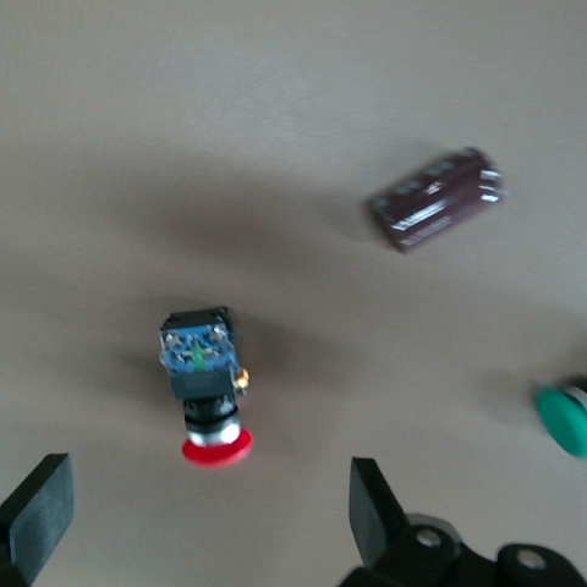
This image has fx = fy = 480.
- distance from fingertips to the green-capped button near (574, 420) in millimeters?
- 197 millimeters
